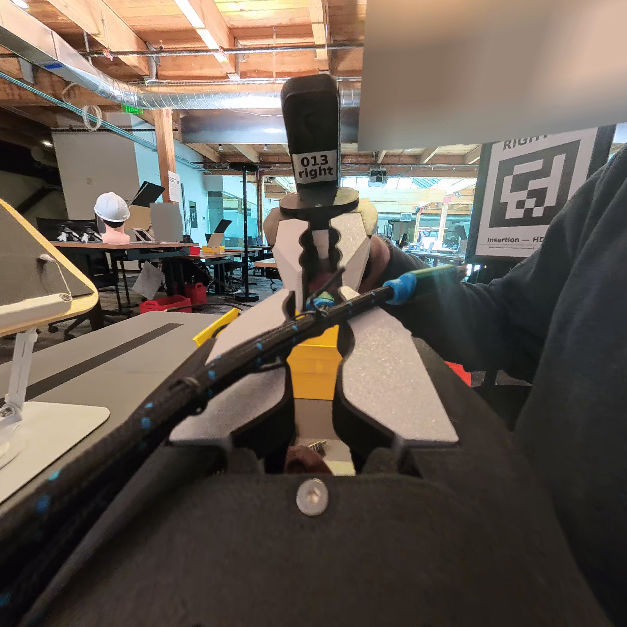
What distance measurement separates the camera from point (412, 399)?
0.234 ft

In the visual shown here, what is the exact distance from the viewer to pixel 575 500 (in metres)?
0.182

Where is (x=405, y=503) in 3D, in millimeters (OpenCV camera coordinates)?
(17, 34, 48)

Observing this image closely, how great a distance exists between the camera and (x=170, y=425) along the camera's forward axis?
6.0 centimetres

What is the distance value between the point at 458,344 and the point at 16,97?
691.5cm

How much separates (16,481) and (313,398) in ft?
1.163

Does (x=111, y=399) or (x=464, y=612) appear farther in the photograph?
(x=111, y=399)

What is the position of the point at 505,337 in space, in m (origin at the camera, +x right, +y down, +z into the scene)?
(0.259, 0.033, 0.357)

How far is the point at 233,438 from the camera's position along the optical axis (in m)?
0.063

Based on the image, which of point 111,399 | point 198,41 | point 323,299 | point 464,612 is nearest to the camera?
point 464,612

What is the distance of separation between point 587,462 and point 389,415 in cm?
21.8

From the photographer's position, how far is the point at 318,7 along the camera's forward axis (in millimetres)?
2518

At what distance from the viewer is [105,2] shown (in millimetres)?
2983

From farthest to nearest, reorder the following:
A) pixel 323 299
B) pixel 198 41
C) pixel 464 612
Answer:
pixel 198 41 > pixel 323 299 > pixel 464 612

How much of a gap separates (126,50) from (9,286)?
4850mm

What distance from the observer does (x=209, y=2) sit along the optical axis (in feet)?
9.362

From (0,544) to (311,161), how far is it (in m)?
0.263

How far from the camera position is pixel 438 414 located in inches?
2.66

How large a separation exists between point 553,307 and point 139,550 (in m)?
0.410

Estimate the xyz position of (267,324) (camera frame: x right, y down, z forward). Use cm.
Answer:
(-1.7, 0.5, 9.9)

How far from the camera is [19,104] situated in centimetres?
418.4

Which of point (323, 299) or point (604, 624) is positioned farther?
point (323, 299)

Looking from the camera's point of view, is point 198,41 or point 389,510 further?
point 198,41
